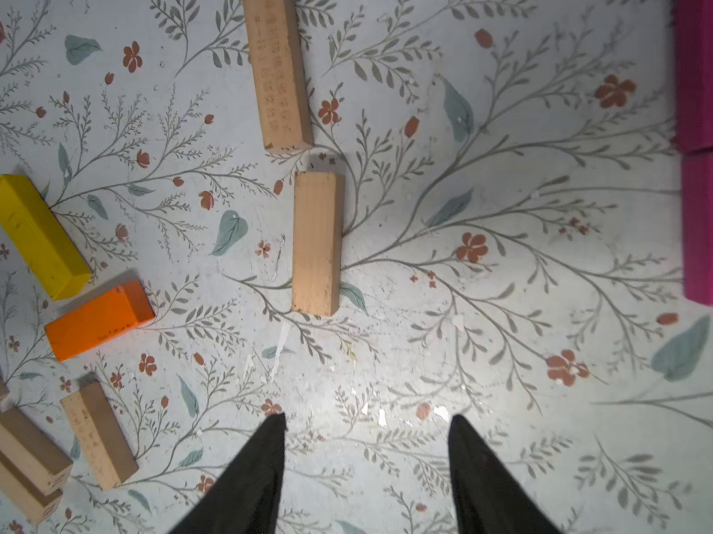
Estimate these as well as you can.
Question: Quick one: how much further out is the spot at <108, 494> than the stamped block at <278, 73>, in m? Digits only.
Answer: 0.106

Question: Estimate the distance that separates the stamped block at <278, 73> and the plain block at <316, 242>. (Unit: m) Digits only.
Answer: 0.086

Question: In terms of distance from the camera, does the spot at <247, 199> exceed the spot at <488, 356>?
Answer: Yes.

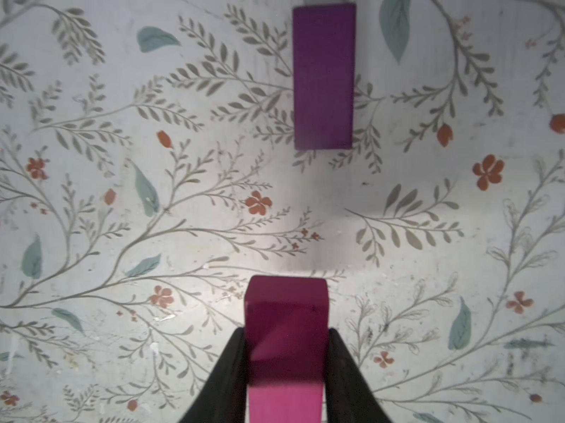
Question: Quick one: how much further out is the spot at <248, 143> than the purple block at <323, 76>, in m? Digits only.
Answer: 0.024

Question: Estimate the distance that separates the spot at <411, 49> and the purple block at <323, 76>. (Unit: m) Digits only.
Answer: 0.049

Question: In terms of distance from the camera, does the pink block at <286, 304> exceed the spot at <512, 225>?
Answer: No.

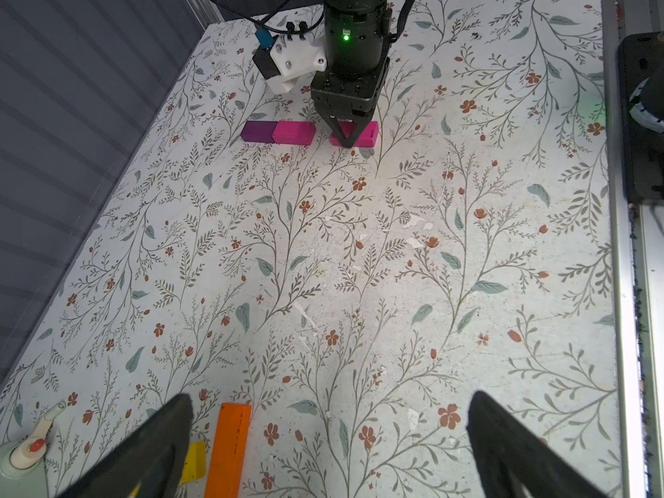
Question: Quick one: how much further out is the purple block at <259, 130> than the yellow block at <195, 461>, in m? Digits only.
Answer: 0.149

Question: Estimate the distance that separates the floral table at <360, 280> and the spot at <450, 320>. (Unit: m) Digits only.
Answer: 0.095

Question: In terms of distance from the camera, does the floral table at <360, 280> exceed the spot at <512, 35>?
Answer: No.

